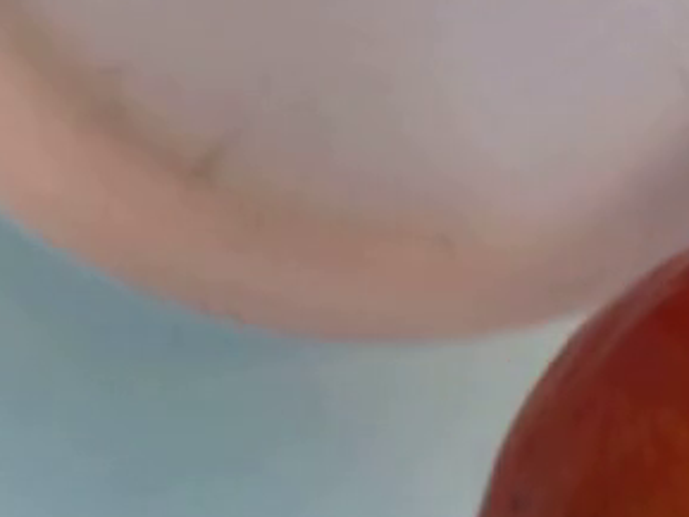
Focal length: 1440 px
From where this photo was taken, how far away is the point at column 346, row 465? No need to be exact.
=> 25 cm
How far away from the viewer does the point at column 163, row 196 sit? No need to be exact.
=> 24 cm
what is distance of the point at column 84, row 189 to the camera
No need to be exact.
=> 23 cm
how far the point at column 292, row 325 from the point at column 163, row 196
No need to be exact.
=> 3 cm
